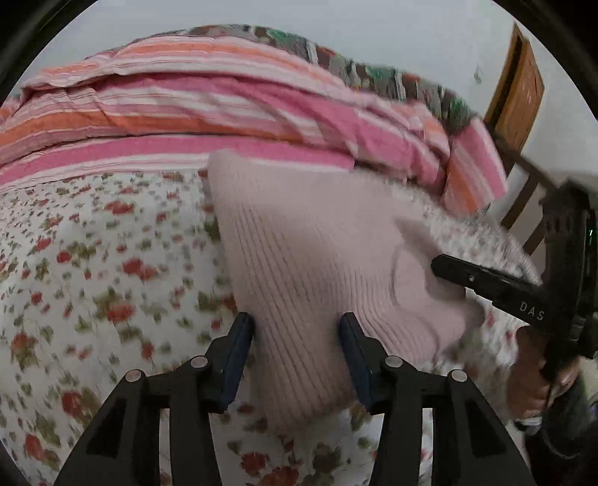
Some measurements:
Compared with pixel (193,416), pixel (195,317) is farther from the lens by 9.2 centimeters.
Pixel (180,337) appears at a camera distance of 12.9 centimeters.
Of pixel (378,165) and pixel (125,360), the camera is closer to pixel (125,360).
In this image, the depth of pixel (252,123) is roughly 33.8 centimeters.
